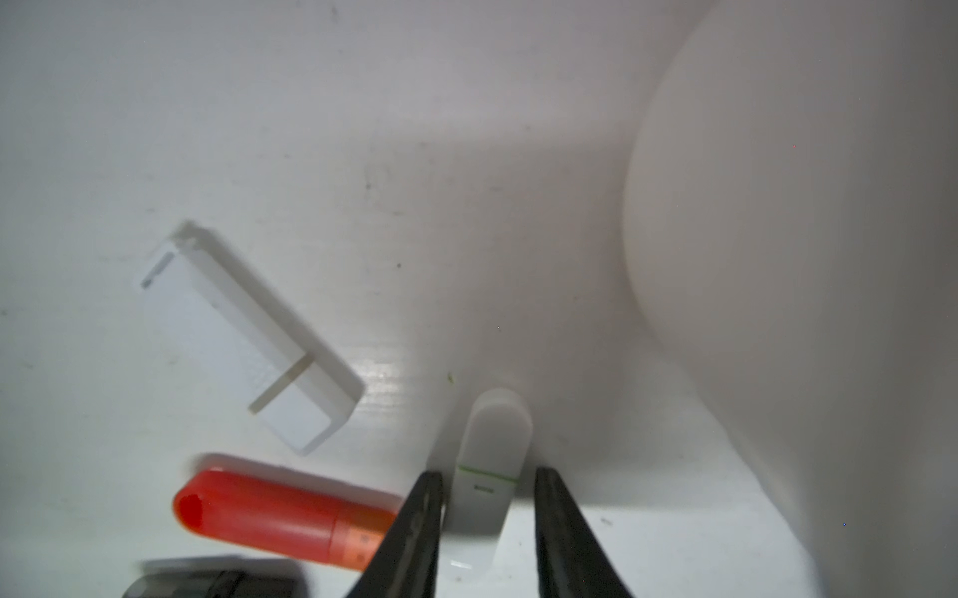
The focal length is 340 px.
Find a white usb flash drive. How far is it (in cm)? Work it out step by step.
Pixel: (495, 440)
Opposite edges: (452, 476), (515, 494)
Size in pixels = √((515 − 452)² + (494 − 476)²) = 66 px
Real size ≈ 1.7 cm
Depth = focal length × real size ÷ size in pixels = 340 × 1.7 ÷ 66 = 8.8 cm
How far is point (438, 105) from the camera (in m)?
0.066
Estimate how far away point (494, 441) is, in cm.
8.4
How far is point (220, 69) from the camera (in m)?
0.063
